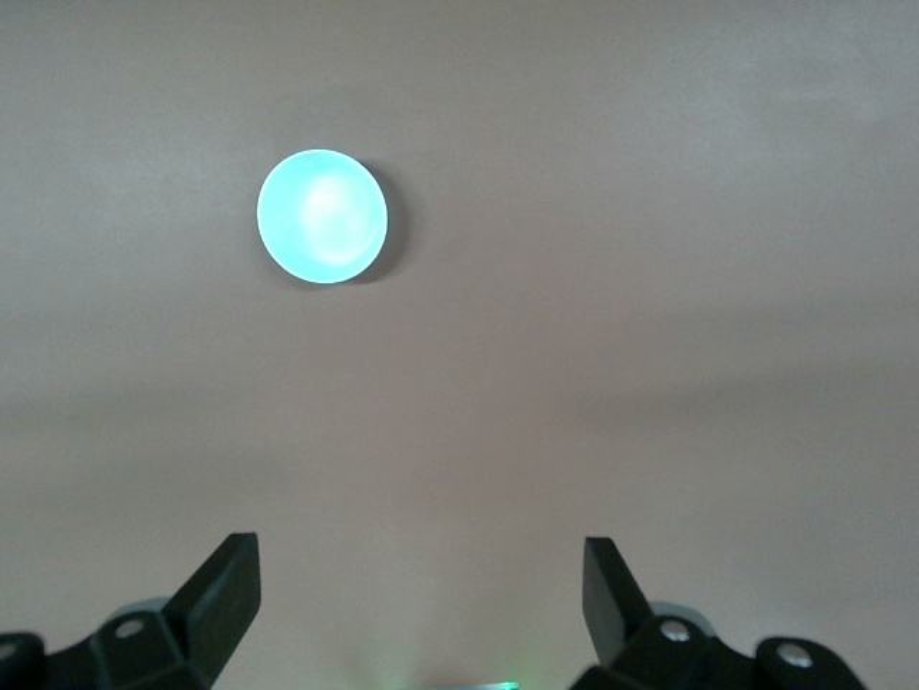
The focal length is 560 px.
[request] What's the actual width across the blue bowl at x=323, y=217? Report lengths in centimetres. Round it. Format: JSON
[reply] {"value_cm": 12}
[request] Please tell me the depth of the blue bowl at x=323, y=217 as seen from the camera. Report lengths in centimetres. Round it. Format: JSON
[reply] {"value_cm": 54}
